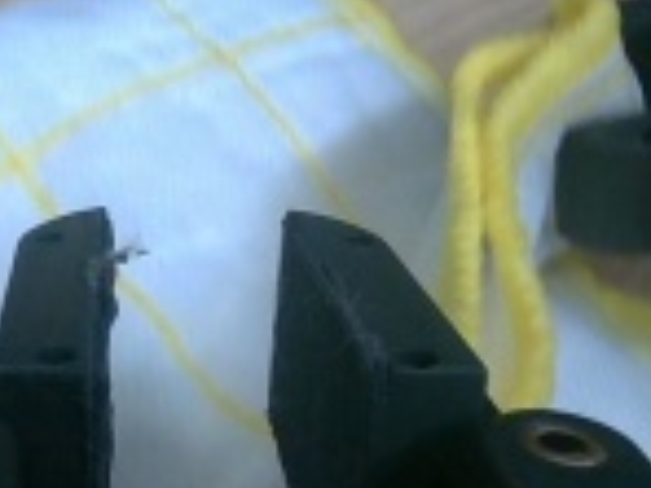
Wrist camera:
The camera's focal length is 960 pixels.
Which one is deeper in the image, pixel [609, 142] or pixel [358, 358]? pixel [609, 142]
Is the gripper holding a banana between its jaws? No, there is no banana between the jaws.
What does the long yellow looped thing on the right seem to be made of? It seems to be made of braided or twisted cord, like a soft rope.
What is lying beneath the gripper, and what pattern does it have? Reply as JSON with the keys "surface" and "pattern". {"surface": "pale fabric", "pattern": "thin crossing lines"}
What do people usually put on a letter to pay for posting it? A postage stamp
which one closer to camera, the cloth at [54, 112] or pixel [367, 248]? pixel [367, 248]
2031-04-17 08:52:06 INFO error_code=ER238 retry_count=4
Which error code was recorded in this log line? The recorded error code is ER238.
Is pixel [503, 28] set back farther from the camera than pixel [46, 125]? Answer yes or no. Yes
